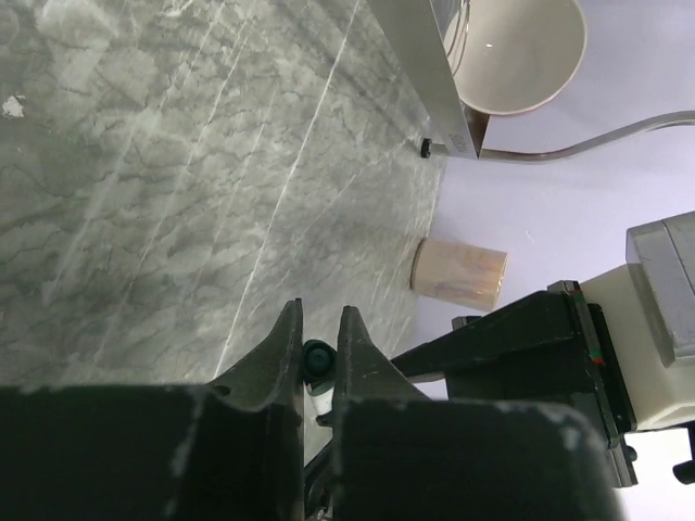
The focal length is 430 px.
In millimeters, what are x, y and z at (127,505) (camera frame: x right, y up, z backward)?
(-15, -17, -29)

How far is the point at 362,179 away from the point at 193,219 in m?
0.19

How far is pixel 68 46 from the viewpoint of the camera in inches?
4.95

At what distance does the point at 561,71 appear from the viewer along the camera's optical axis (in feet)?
1.15

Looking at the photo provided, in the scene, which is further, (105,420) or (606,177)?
(606,177)

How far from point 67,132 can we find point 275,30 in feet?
0.40

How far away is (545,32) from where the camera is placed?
0.37m

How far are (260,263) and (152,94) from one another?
11.1cm

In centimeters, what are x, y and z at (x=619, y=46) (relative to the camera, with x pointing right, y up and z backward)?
(37.9, 30.1, -58.2)

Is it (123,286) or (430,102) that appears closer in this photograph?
(123,286)

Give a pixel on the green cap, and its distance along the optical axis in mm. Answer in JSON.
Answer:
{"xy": [317, 356], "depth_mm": 96}

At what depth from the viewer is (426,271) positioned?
0.59 m

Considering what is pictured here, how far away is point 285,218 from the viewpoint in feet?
0.85

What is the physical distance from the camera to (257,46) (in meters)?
0.20

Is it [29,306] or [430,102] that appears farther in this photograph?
[430,102]

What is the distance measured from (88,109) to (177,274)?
7.6 centimetres

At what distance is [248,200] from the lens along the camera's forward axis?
0.728 feet

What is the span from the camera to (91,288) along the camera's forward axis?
0.495 ft
